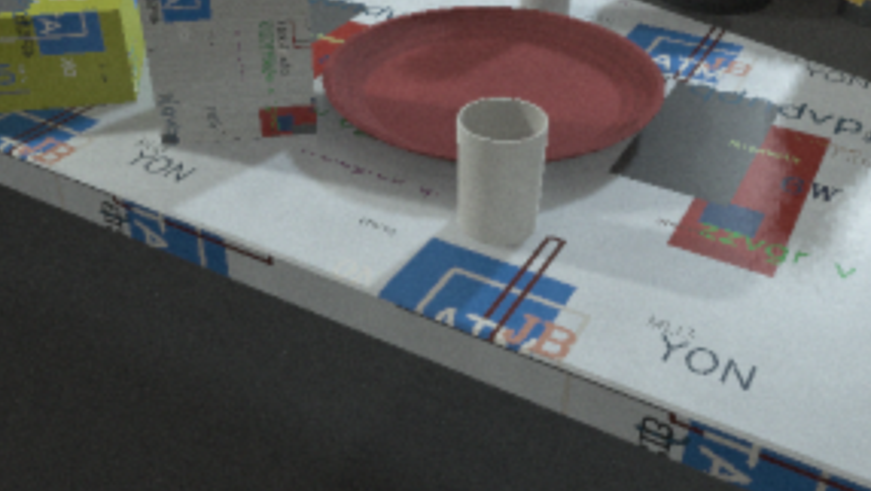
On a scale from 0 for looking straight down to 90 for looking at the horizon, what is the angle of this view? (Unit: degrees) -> 53
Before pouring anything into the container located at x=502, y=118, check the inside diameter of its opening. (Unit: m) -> 0.041
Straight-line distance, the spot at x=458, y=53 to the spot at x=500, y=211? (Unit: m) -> 0.217
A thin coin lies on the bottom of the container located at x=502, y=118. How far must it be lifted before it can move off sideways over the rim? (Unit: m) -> 0.057
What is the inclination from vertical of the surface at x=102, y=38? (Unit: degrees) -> 0
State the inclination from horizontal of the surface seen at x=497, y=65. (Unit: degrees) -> 0
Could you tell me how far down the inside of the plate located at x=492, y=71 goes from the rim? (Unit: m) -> 0.015
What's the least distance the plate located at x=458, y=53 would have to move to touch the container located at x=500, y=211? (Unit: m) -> 0.011
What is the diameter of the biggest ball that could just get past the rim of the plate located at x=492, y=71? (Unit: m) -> 0.204
